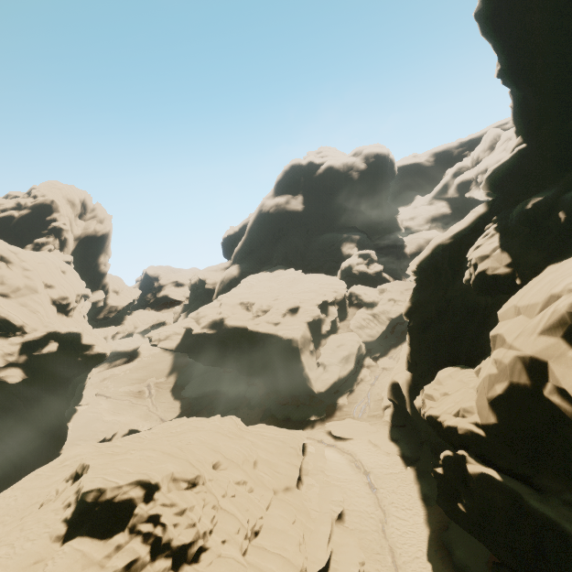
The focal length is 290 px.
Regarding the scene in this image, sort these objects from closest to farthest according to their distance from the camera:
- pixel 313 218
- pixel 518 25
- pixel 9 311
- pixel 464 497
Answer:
1. pixel 464 497
2. pixel 518 25
3. pixel 9 311
4. pixel 313 218

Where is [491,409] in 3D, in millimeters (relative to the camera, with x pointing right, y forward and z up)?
(9760, 13994, -5852)

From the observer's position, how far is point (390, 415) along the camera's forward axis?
112ft

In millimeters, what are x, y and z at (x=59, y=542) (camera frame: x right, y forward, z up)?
(-10339, 13394, -11669)

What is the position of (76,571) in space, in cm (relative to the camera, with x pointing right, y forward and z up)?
(-883, 1239, -1202)

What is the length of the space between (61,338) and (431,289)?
157 ft

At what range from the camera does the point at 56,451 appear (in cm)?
4206

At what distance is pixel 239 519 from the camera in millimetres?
17686

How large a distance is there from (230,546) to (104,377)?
2739 inches

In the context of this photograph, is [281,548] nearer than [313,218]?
Yes

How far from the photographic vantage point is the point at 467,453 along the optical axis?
47.6ft

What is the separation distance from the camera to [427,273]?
86.1 feet

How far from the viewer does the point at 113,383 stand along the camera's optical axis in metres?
69.4

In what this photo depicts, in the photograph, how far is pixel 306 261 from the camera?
73.0m

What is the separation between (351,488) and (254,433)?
9721 millimetres

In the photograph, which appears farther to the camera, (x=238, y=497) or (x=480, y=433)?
(x=238, y=497)

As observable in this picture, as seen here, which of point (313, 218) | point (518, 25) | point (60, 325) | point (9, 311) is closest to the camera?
point (518, 25)

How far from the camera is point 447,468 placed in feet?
51.0

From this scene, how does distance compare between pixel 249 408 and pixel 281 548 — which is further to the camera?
pixel 249 408

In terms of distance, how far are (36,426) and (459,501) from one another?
161ft

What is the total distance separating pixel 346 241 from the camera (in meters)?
70.2

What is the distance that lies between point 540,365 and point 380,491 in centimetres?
1979

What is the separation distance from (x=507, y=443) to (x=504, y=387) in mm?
3044
